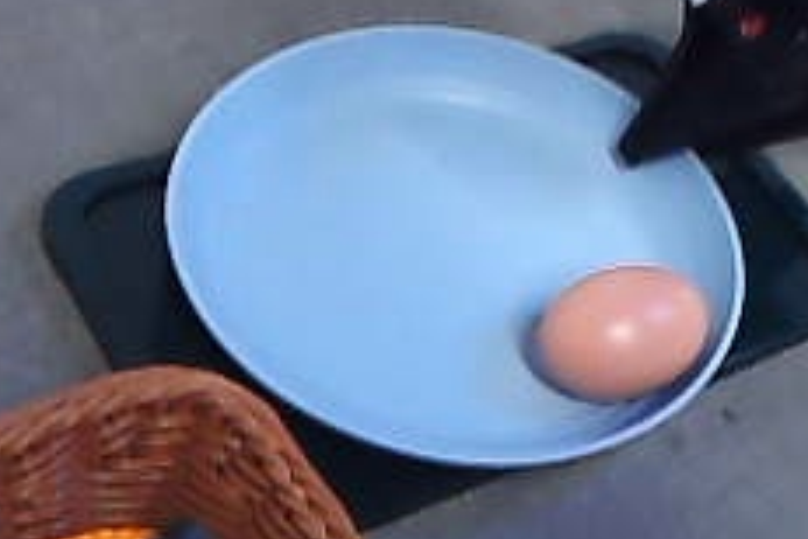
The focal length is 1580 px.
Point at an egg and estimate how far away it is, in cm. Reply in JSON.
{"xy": [624, 330], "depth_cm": 53.4}
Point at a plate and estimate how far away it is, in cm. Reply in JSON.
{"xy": [386, 194], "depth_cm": 59.4}
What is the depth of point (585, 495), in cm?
52.7
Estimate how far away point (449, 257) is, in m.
0.581
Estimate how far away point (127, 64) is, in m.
0.617
